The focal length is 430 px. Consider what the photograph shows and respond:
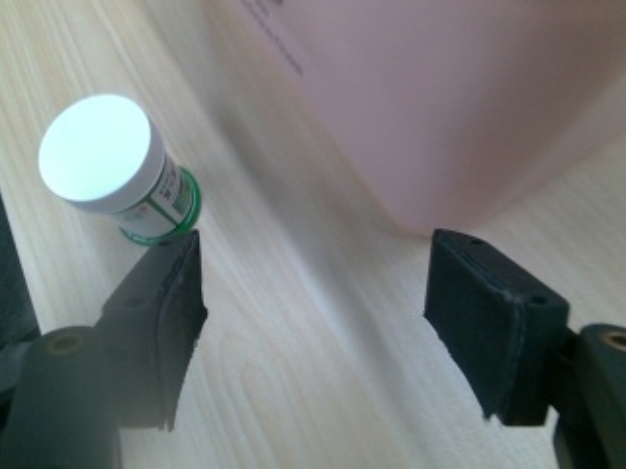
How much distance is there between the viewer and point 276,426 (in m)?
0.155

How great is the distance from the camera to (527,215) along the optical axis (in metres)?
0.174

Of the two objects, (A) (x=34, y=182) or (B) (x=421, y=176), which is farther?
(A) (x=34, y=182)

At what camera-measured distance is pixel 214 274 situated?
0.175 metres

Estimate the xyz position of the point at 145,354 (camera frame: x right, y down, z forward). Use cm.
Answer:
(-2.7, 1.9, 6.6)

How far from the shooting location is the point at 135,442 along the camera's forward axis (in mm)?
156

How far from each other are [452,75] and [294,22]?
0.073m

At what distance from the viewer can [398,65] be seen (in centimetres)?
10.1

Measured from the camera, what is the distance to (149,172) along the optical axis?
137mm

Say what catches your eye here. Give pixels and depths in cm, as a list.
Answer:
- box (474, 88): 8.9 cm

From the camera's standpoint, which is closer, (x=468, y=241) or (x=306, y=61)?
(x=468, y=241)

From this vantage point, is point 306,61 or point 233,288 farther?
point 233,288

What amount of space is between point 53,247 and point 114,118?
82mm

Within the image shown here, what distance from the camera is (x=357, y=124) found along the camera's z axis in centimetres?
14.4

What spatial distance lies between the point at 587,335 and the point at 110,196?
0.415ft

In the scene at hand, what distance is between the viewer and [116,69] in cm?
21.3

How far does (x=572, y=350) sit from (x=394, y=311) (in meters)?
0.095

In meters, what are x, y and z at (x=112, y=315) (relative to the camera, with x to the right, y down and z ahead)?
(-0.034, 0.014, 0.069)
